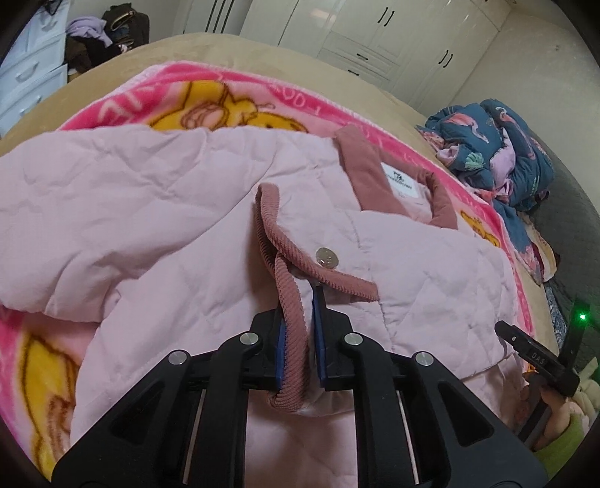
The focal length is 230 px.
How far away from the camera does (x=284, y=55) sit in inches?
32.65

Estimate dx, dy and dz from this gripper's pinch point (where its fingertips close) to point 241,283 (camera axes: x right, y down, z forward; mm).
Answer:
(-35, -7, 6)

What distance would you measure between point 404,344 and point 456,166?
75.4 cm

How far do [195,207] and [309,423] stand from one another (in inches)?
6.23

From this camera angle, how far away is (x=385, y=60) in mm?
1690

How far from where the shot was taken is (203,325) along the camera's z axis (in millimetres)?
112

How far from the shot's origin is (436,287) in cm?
16.0

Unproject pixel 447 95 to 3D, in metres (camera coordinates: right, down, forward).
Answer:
(1.706, -1.653, 1.862)

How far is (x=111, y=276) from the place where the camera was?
9.6 cm

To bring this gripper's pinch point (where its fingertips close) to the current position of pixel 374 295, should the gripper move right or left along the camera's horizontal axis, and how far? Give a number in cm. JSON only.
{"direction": "right", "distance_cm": 4.6}

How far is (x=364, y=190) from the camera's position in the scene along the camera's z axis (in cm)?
23.9

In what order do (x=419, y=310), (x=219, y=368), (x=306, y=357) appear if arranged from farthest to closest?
(x=419, y=310) > (x=306, y=357) > (x=219, y=368)

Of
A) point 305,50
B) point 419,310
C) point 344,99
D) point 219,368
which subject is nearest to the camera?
point 219,368

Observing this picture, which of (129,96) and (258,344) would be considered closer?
(258,344)

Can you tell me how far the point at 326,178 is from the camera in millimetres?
230

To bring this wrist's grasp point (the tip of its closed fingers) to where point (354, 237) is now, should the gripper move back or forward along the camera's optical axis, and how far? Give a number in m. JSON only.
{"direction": "forward", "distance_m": 0.033}

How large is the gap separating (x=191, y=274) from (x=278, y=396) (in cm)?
8.3

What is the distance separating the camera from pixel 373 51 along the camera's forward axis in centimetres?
162.7

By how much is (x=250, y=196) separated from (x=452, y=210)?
0.33m

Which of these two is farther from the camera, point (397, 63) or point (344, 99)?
point (397, 63)

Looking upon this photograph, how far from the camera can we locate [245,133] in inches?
8.63

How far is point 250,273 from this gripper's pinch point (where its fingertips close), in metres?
0.04

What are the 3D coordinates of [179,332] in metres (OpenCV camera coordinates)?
(-0.064, 0.049, 0.103)

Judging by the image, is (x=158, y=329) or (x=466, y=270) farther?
(x=466, y=270)

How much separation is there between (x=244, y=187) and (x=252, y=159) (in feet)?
0.12

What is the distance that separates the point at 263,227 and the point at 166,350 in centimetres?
9.0

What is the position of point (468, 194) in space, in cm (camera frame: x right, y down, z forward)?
(52.3, -13.8, 56.5)
